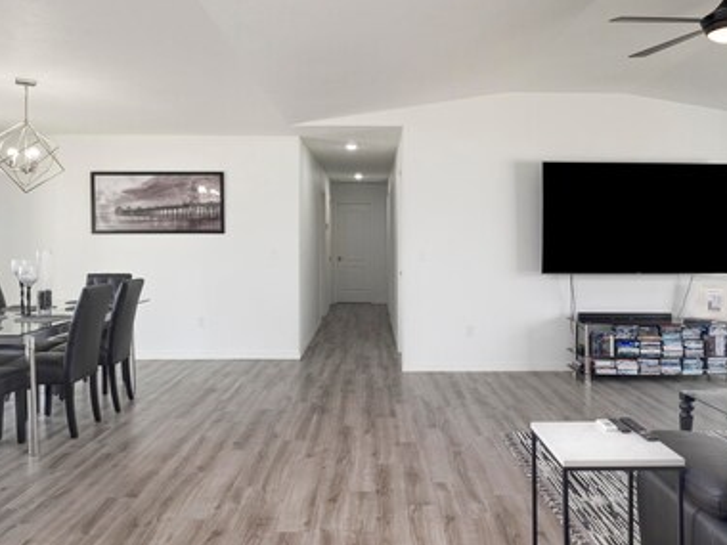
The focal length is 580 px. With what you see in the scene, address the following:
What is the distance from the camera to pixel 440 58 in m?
4.03

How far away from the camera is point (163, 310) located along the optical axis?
655cm

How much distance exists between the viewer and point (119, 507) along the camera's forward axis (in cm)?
299

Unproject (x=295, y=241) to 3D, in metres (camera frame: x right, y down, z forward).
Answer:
(-0.74, -0.35, 6.49)

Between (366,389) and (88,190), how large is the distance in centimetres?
383

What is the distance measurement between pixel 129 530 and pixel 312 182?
560cm

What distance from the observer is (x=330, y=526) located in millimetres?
2748

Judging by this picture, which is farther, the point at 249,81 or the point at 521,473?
the point at 249,81

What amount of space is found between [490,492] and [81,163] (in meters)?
5.60

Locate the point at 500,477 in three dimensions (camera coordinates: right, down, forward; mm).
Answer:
(754, 1111, 3251)

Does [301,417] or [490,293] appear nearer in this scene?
[301,417]

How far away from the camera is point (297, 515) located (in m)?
2.87

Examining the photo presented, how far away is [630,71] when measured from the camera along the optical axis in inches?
187

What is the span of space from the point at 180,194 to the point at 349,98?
2.51 metres

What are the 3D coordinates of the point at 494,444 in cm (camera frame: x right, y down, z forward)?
(84, 108, 377)

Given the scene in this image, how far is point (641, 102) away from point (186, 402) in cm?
503

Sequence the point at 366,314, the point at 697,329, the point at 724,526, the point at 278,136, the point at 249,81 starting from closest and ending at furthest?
the point at 724,526, the point at 249,81, the point at 697,329, the point at 278,136, the point at 366,314

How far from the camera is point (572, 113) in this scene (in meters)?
5.58

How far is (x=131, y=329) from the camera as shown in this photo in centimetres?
478

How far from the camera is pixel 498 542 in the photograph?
8.46ft

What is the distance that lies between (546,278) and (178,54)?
12.8ft

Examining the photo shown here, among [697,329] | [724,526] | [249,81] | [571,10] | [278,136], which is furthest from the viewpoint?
[278,136]

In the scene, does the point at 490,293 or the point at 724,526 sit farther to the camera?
the point at 490,293
